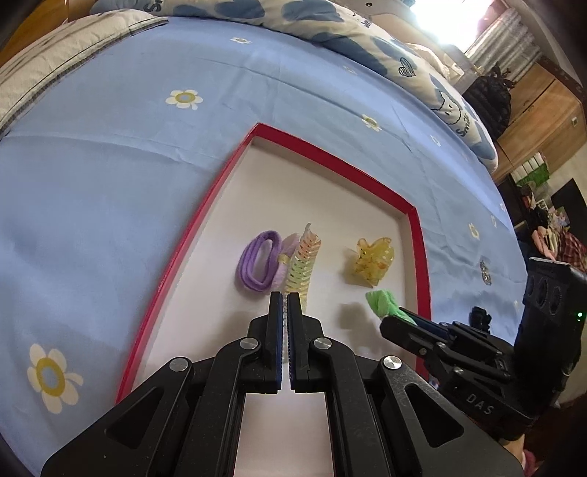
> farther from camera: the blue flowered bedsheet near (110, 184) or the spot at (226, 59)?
the spot at (226, 59)
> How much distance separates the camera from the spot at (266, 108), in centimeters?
25.7 cm
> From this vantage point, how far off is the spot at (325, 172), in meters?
0.236 m
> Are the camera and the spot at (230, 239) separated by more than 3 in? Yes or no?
yes
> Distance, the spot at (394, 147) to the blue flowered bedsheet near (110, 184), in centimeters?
42.0 cm
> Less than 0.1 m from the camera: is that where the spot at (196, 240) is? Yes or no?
no
